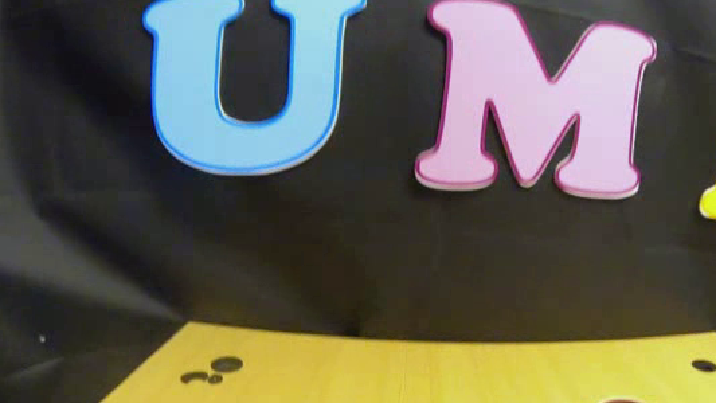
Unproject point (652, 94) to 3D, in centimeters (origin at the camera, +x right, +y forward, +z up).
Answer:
(43.7, 52.8, 20.2)

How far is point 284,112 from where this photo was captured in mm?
582

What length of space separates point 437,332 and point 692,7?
2.556 ft

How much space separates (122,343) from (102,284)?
0.448 feet

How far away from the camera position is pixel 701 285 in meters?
0.591

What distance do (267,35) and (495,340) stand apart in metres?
0.661

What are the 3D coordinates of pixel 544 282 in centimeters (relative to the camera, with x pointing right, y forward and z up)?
(29.7, 62.9, -14.6)

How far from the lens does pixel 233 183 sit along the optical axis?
0.628 metres

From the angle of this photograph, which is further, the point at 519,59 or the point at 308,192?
the point at 308,192

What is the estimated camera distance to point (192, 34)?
56.8 centimetres

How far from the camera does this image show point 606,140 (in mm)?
555

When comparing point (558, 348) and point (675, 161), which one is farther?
point (558, 348)

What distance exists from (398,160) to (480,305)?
29.7 centimetres

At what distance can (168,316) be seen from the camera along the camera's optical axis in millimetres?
717

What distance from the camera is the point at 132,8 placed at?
1.877 feet

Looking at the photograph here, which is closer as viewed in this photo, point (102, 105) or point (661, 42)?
point (661, 42)

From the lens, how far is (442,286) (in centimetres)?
65.1

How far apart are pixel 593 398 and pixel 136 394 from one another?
26.36 inches

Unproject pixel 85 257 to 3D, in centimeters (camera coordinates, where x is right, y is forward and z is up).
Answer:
(-48.7, 64.4, -9.3)

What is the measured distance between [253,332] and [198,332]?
0.104 m

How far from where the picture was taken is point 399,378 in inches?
23.11
